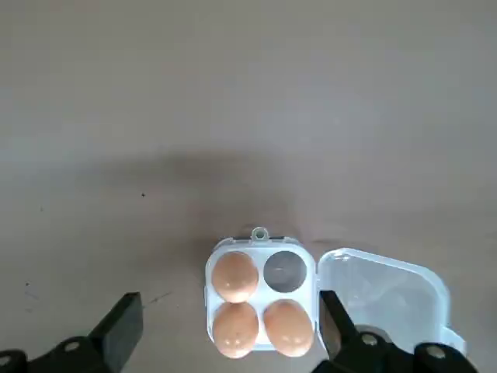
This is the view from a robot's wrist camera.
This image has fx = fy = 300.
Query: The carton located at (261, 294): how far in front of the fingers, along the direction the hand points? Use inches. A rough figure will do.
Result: 5 inches.
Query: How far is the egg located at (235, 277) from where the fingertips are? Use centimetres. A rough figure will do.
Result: 11 centimetres.
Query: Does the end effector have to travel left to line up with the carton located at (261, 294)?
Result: Nope.
